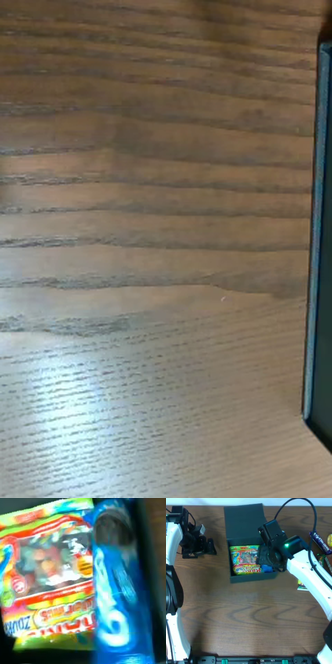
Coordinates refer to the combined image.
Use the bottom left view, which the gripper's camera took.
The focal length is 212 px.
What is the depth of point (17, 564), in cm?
22.7
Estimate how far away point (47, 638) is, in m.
0.224
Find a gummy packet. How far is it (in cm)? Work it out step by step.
Position in the image: (44, 571)
Edge pixels: (31, 507), (67, 650)
Size in the image = √((67 - 31)² + (650 - 507)²) = 147 px
Physical size ≈ 15.8 cm
Distance from the camera = focal length · physical size / size in the image = 212 · 15.8 / 147 = 22.8 cm
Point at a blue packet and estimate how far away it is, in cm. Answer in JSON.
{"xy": [118, 597], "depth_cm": 17.3}
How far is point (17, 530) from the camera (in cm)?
22.8
